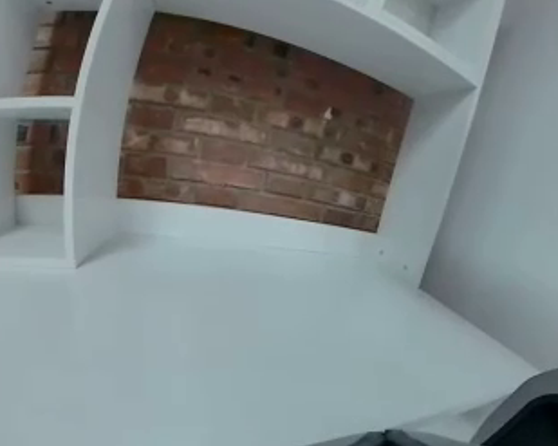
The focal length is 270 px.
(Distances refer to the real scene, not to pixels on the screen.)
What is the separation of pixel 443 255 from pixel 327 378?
836 millimetres

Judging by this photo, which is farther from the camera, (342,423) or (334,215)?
(334,215)

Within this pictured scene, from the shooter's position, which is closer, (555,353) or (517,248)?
(555,353)

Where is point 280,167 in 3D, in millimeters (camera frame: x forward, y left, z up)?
(789, -2, 154)

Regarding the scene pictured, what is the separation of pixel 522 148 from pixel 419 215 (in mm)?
443

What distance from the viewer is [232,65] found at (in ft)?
2.330

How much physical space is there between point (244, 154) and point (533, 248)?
2.760ft

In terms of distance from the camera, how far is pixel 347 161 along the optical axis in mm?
823

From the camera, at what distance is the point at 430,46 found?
0.466 m

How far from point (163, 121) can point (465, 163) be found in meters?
0.955

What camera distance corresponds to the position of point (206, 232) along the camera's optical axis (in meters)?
0.697

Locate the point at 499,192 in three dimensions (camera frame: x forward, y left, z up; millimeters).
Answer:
(692, -676, 138)

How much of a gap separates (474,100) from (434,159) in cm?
17.2

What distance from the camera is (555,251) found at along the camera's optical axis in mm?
471

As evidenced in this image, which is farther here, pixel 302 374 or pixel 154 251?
pixel 154 251

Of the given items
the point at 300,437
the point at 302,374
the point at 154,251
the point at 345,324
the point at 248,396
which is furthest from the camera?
the point at 154,251

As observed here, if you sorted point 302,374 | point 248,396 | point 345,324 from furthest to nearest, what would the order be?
point 345,324 → point 302,374 → point 248,396

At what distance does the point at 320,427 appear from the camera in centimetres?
19.2

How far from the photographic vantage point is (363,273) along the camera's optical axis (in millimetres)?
630

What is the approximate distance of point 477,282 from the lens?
0.704m

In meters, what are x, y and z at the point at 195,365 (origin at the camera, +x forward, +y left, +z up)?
(0.263, 0.093, -0.139)

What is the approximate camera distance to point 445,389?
236 millimetres

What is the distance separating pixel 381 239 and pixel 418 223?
15.7cm
